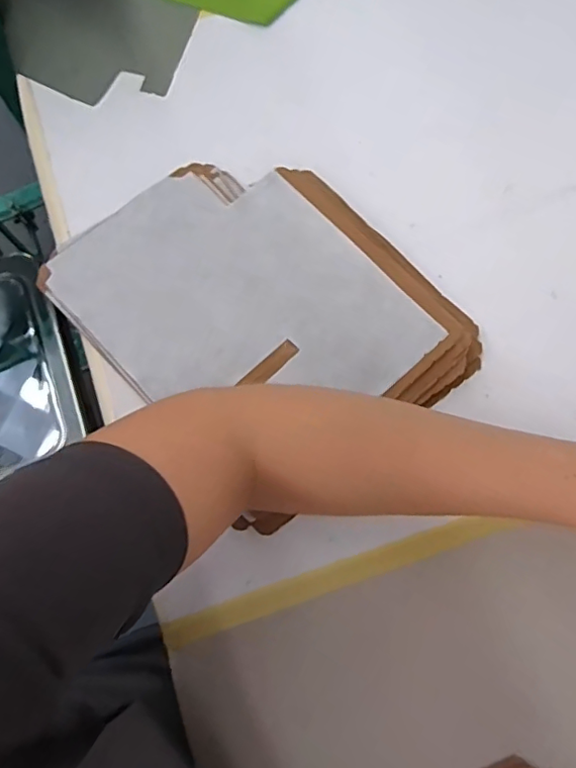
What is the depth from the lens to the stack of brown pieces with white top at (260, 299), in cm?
41.4
